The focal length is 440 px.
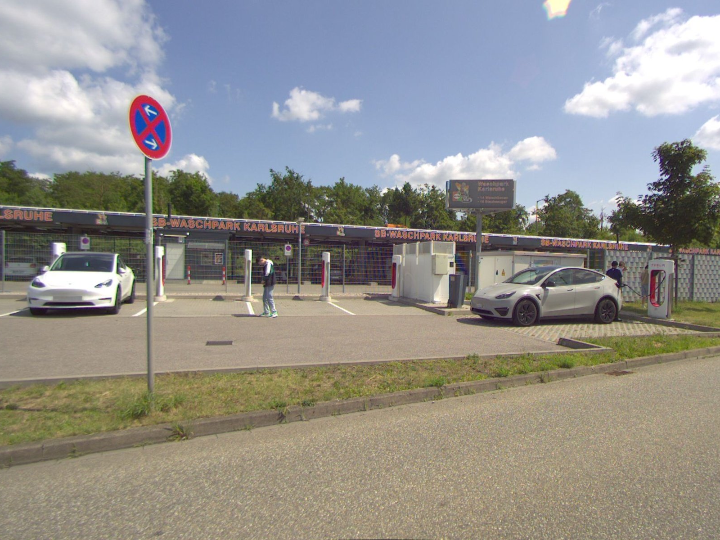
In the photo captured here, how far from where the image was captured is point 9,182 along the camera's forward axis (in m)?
79.3

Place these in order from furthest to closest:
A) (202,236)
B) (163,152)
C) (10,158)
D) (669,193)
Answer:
(10,158) → (202,236) → (669,193) → (163,152)

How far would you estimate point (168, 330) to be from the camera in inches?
390

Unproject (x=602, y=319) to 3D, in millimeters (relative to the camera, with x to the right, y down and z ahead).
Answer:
(7085, 1378, 12516)

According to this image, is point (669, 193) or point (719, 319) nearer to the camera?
point (719, 319)

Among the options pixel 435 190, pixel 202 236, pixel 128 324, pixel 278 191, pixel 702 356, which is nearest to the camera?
pixel 702 356

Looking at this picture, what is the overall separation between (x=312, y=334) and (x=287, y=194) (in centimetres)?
5695

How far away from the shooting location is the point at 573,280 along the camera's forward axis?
484 inches

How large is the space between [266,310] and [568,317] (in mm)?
9001

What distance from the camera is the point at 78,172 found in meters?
79.0

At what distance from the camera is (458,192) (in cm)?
1949

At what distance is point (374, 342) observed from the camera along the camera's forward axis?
8.68 metres

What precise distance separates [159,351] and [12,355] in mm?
1991

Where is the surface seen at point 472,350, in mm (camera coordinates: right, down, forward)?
(1804, 1245, 6985)

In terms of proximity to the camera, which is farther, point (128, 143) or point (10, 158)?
point (10, 158)

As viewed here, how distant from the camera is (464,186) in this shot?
1941cm

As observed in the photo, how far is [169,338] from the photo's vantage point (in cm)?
910

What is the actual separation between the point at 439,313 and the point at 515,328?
10.6 ft

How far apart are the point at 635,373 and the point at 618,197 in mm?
10769

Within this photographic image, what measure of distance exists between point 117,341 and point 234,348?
2.28m

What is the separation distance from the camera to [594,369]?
700 cm

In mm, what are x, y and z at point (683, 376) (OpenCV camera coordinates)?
(4898, 1556, 6412)

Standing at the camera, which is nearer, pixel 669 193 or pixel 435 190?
pixel 669 193
